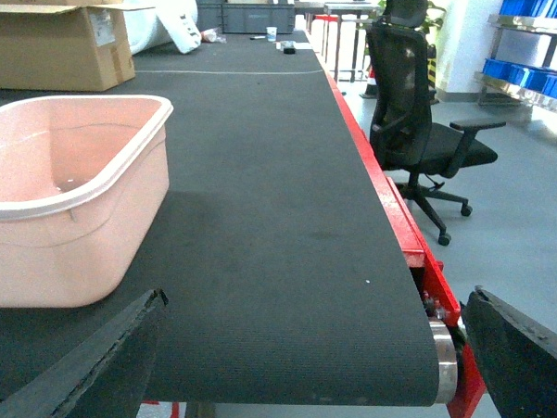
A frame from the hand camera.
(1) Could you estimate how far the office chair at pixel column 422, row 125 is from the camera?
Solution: 165.2cm.
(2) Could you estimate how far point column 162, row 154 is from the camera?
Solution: 53.2cm.
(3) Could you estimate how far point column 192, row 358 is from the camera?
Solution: 35.5cm.
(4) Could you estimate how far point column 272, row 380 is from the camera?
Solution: 34.8cm.
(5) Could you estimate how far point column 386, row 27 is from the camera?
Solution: 153.8cm.
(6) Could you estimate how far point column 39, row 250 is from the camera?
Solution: 32.0cm.
